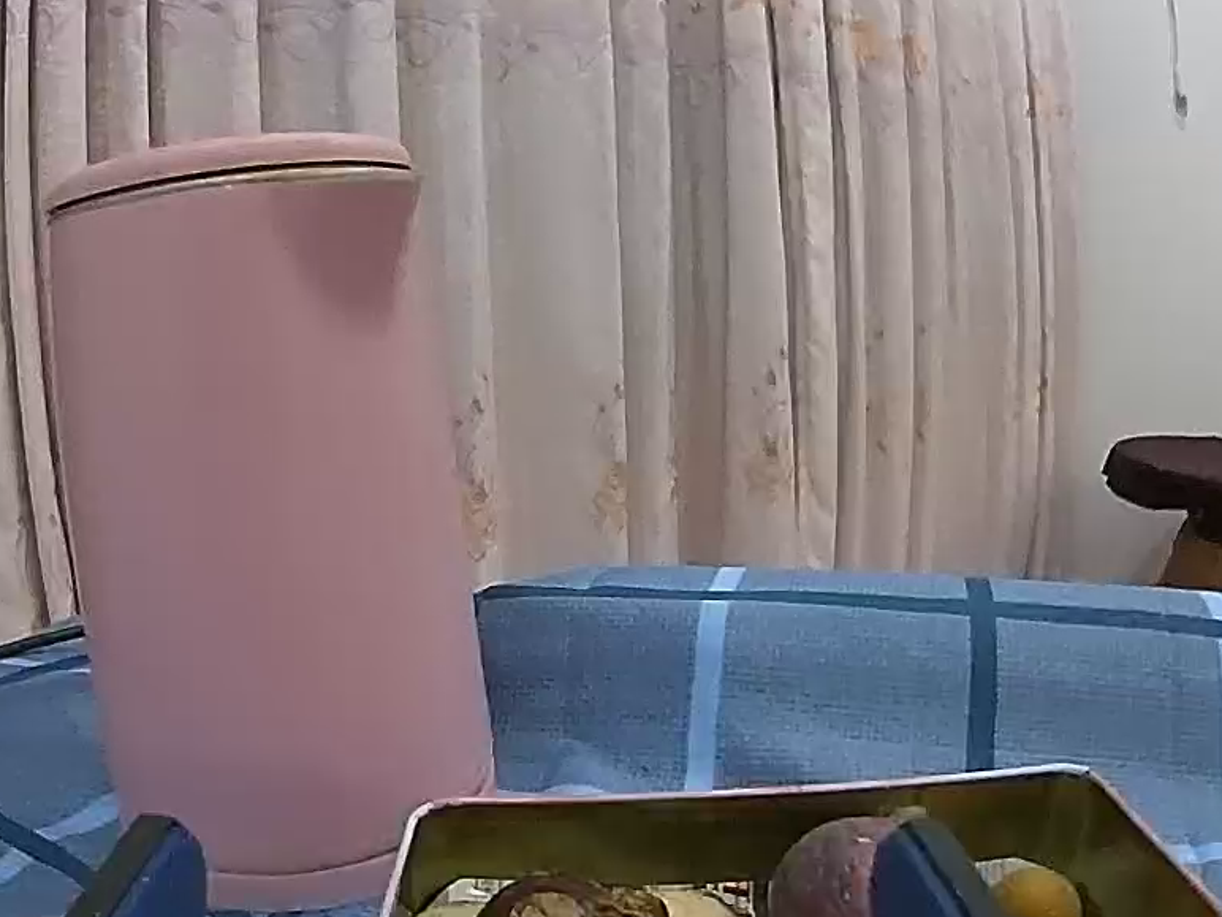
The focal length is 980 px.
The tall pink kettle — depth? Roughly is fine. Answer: About 10in.
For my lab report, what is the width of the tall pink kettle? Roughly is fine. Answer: About 5in.
